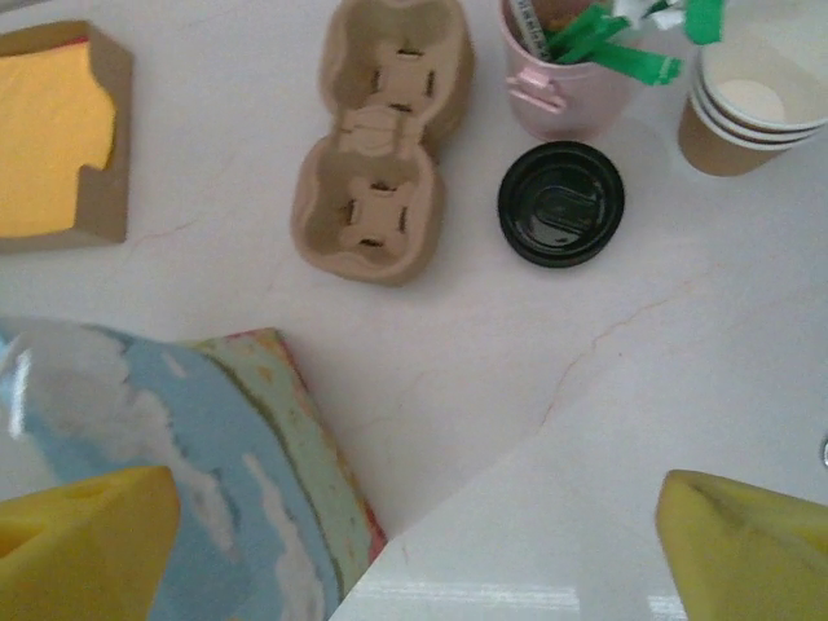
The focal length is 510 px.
Suppose the pink cup were carried across to the other side of the gripper. Would the gripper then be to the right of it, as the camera sees it? Answer in JSON.
Answer:
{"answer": "yes"}
Where should a highlight box go to cover the round black plastic lid, right or left? Answer in JSON.
Answer:
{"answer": "right"}
A crop window starts centred on the image; to move it farther from the pink cup, should it slide right or left? Answer in JSON.
Answer:
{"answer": "left"}
If you covered the half of the photo that doesn't show the round black plastic lid, which half would stay visible, right or left? Answer in JSON.
Answer:
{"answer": "right"}
